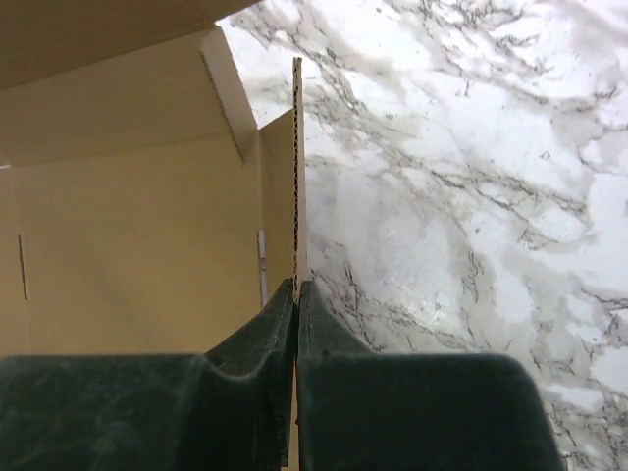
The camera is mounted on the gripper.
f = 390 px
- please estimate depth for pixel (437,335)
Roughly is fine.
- 32 cm
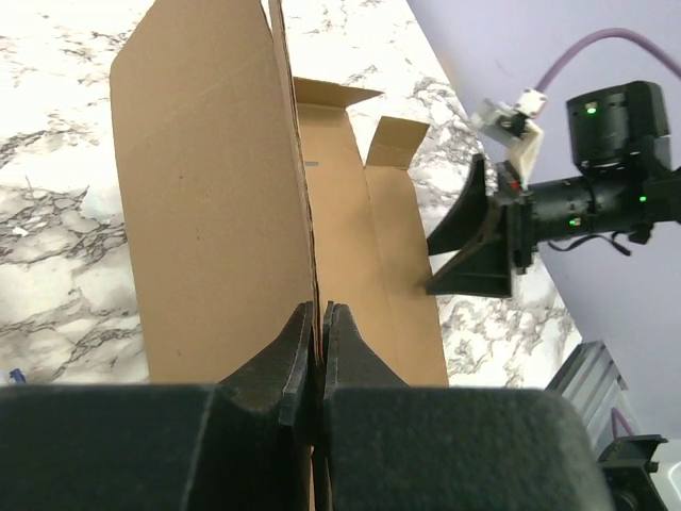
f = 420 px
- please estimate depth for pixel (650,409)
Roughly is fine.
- 69 cm
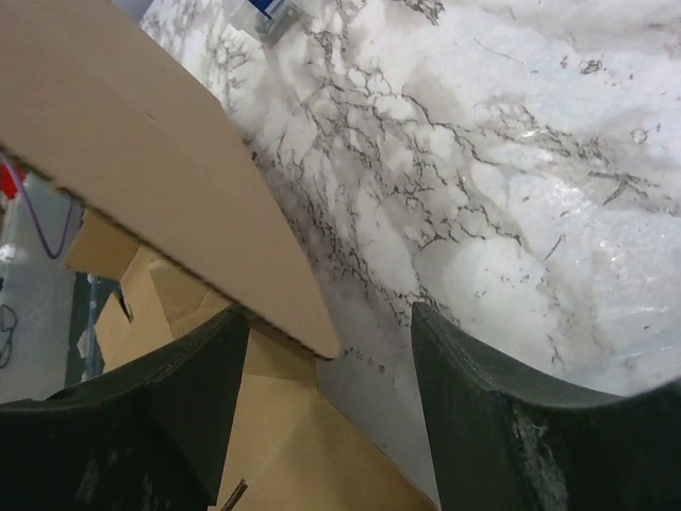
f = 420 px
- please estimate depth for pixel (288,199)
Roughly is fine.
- 30 cm
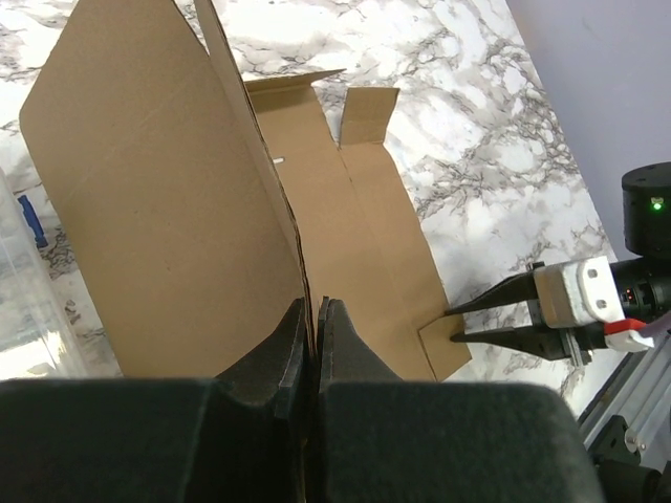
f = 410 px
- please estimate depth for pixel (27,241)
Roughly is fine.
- 26 cm
